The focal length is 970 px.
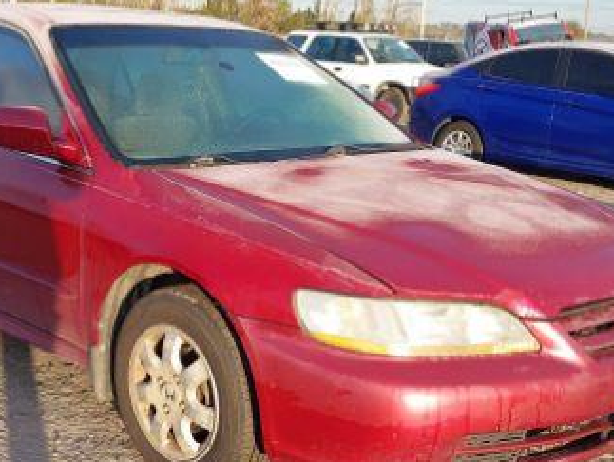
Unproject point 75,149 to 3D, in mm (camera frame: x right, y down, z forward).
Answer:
(-823, -292, 3406)

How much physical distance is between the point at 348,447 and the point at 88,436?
1.23 meters

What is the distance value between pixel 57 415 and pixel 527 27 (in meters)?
18.3

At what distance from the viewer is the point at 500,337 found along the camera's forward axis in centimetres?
275

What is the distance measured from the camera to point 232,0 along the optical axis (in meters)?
35.1

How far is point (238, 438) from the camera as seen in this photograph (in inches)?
113

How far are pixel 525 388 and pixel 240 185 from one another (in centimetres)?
114

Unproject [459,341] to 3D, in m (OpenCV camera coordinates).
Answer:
(0.42, 0.31, 2.73)

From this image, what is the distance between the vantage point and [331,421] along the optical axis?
2679 mm

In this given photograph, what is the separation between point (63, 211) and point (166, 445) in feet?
3.03

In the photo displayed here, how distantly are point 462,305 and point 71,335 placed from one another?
4.91 ft

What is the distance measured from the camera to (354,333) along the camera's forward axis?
8.83 feet

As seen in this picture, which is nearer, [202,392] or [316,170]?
[202,392]

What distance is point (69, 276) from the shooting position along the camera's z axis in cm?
342

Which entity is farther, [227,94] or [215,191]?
[227,94]

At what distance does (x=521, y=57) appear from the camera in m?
10.4

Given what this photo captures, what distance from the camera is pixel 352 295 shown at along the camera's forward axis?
2697 millimetres

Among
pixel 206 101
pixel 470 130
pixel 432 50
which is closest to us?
pixel 206 101

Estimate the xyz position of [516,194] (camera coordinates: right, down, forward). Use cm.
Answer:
(74, -12, 358)

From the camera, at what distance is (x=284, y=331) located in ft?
8.96

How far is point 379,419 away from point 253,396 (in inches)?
16.2

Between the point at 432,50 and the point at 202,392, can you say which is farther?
the point at 432,50

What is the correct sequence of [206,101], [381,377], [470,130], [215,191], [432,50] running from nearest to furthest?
[381,377]
[215,191]
[206,101]
[470,130]
[432,50]
